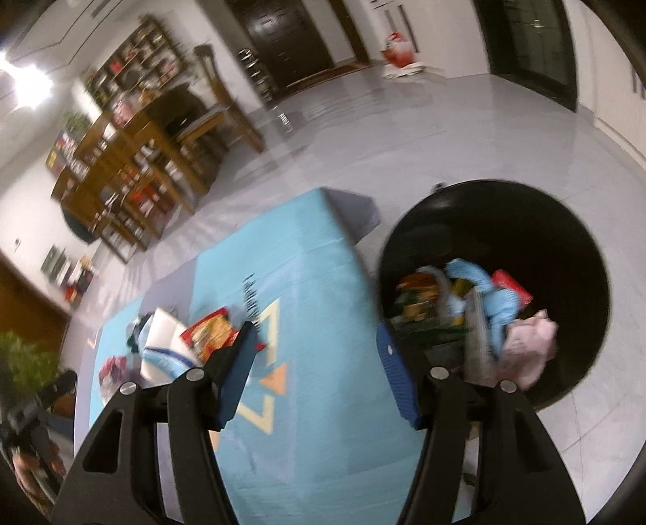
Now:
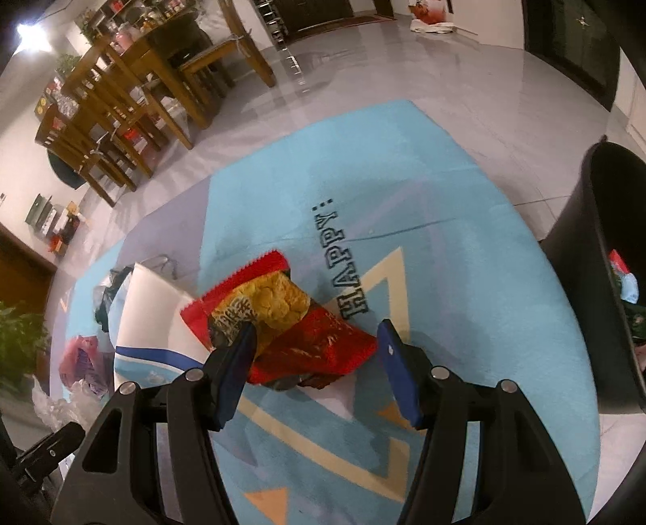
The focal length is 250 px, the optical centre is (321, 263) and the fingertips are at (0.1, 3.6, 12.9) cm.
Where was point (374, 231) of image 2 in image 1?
[270, 289]
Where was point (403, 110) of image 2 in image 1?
[307, 202]
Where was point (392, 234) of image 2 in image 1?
[278, 290]
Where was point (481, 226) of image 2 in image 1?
[323, 281]
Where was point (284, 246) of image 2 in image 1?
[229, 301]
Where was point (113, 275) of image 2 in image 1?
[140, 317]
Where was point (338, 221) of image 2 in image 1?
[255, 286]
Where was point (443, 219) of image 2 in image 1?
[303, 279]
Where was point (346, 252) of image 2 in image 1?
[255, 302]
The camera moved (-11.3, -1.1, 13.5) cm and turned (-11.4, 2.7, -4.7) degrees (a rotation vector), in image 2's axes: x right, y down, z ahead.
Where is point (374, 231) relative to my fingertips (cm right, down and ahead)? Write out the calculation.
In image 1: (270, 289)
Lens distortion: small
Corrected for the turn = (270, 289) rotated by (11.4, -2.7, 4.7) degrees = (258, 234)
Disparity in x = 258 - 374 = -116 px
Pixels from centre = 258 - 321 = -63 px
Depth = (focal length * move right - pixels from centre * move ahead) / disparity = (250 * (-11.3) - (-63) * 13.5) / (-116) = (-2825 - (-850.5)) / (-116) = -1974.5 / (-116) = 17.0 cm
Right of the camera = (x - centre x) * depth / focal length = (374 - 321) * 17.0 / 250 = 3.6 cm
Down from the camera = (y - centre y) * depth / focal length = (231 - 263) * 17.0 / 250 = -2.2 cm
Offset = (right, down, depth) - fingertips = (3.6, -2.2, 17.0) - (0.1, 3.6, 12.9) = (3.5, -5.8, 4.1) cm
Between the fingers? no
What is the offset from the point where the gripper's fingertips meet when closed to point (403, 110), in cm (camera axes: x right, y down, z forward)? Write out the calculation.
In image 1: (307, 202)
Lens distortion: too large to triangulate
Estimated depth ≈ 21.6 cm
Right of the camera ≈ 8.6 cm
Down from the camera ≈ -16.0 cm
Offset = (right, down, depth) - fingertips = (8.6, -16.0, 21.6) - (0.1, 3.6, 12.9) = (8.5, -19.6, 8.7) cm
Between the fingers? no
